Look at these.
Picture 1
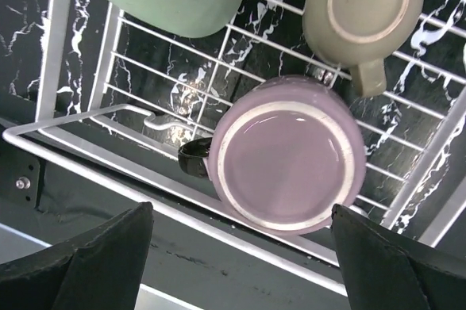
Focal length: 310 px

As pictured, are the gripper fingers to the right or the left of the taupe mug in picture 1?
Left.
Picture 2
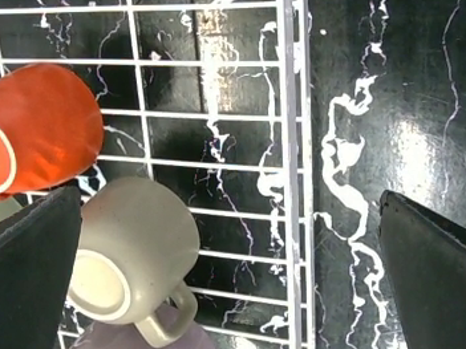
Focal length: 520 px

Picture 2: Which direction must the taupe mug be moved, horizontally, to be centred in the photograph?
Right.
